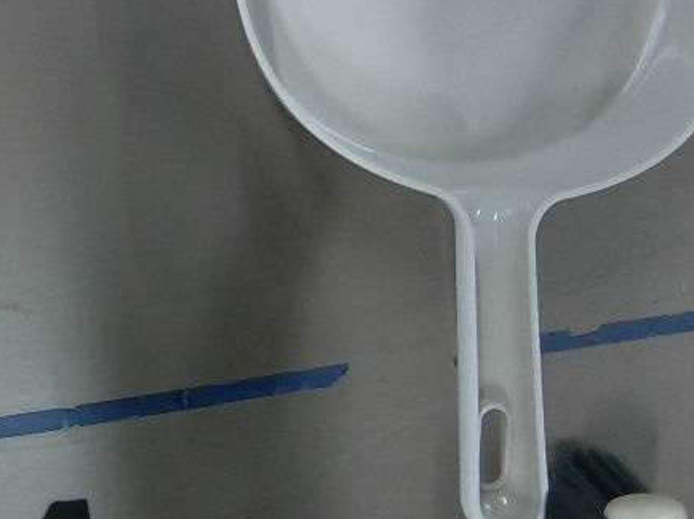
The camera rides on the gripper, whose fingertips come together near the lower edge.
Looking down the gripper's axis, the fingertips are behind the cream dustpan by 0.209 meters.
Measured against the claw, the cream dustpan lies right.
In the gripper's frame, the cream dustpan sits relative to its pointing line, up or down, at 0.137 meters up.
